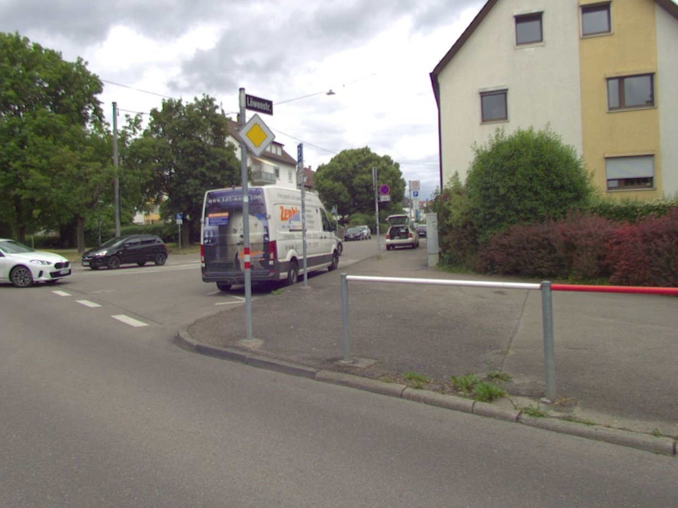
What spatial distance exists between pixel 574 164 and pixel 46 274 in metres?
15.0

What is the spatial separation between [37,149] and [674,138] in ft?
105

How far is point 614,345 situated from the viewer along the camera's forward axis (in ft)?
22.3

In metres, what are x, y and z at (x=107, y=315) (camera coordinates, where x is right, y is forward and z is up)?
(-4.84, 11.03, -1.26)

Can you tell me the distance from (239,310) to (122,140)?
25632mm

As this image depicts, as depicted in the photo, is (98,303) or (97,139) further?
(97,139)

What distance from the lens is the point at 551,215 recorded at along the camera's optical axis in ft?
44.0

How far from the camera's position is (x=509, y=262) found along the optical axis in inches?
536

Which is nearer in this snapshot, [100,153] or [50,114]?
[100,153]

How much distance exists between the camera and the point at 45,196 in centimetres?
3153

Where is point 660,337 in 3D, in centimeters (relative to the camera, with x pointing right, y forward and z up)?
(390, 714, -98)

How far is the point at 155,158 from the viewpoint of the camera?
37.7 metres

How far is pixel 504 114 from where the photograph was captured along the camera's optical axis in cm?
2515

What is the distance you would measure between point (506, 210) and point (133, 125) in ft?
91.5

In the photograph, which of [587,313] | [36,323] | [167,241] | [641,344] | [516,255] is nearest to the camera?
[641,344]

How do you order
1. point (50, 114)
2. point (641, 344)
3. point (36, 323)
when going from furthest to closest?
point (50, 114), point (36, 323), point (641, 344)

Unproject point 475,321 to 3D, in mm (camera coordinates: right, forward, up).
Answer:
(2073, 8719, -1001)

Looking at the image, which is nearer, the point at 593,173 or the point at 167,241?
the point at 593,173

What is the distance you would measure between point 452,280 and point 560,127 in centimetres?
980

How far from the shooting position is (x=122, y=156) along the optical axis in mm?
33550

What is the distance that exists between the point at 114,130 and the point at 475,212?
24.9 m

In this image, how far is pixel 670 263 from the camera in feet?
34.2

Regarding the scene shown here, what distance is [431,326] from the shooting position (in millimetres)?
8247
